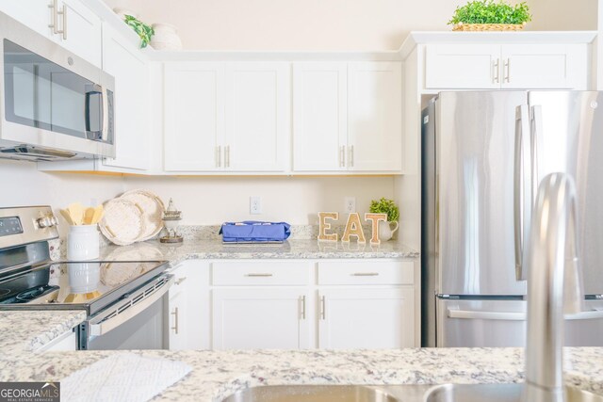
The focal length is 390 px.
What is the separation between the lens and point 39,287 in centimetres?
144

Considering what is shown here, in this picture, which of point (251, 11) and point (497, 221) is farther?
point (251, 11)

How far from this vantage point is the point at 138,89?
237 cm

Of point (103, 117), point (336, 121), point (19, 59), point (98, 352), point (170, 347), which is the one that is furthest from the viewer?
point (336, 121)

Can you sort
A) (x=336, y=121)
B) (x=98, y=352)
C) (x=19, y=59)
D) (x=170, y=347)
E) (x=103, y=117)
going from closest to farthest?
(x=98, y=352)
(x=19, y=59)
(x=103, y=117)
(x=170, y=347)
(x=336, y=121)

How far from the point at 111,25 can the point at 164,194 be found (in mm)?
1202

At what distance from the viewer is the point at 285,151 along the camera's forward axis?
8.39 ft

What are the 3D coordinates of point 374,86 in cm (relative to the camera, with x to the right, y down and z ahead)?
(47, -74, 252)

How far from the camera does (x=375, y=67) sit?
2.52 m

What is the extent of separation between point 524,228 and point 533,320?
172 centimetres

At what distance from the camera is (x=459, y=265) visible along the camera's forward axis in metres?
1.99

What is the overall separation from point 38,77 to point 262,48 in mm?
1764

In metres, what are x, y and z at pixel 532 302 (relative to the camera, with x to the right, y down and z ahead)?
(0.26, 0.11, 0.43)

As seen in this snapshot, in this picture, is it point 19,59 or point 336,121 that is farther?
point 336,121

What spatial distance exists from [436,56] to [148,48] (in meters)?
1.73

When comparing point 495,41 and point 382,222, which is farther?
point 382,222

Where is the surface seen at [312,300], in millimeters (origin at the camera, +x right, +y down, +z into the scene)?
(62, 574, 2246)

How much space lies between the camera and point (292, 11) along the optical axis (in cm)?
283

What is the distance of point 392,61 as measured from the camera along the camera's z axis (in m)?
2.52

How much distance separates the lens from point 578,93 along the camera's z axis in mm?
1927

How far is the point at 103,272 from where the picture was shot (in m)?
1.69

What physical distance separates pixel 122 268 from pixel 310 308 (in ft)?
3.38

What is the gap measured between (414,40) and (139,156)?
1757 mm
